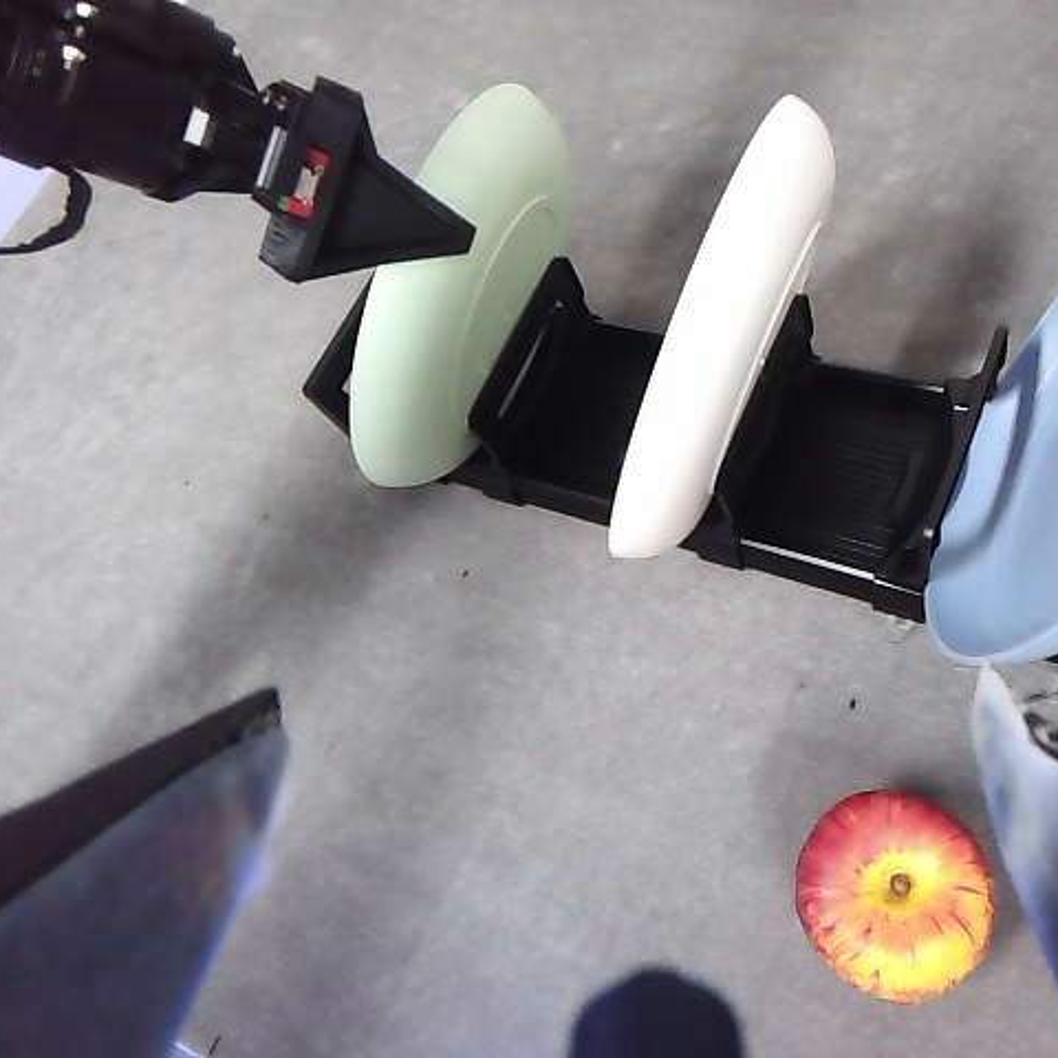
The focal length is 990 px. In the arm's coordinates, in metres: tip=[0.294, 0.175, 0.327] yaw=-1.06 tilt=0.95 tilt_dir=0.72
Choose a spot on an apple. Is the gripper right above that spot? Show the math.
Apple: pixel (895, 893)
Spot straight below the gripper: (848, 995)
Gap right in the image ≈ 0.024 m
Gap up in the image ≈ 0.024 m
Image right, in the arm's axes = (cos(yaw), sin(yaw)) = (cos(-1.06), sin(-1.06)) = (0.489, -0.872)
Image up, in the arm's axes = (-sin(yaw), cos(yaw)) = (0.872, 0.489)
Move = gap right * image right + gap up * image up = 0.024 * (0.489, -0.872) + 0.024 * (0.872, 0.489) = (0.033, -0.009) m
Target = tip + move = (0.294, 0.175) + (0.033, -0.009) = (0.327, 0.166) m
Length of the move = sqrt(0.033^2 + (-0.009)^2) = 0.034 m
Lined up (within 0.02 m)? 0.034 >= 0.02, so no
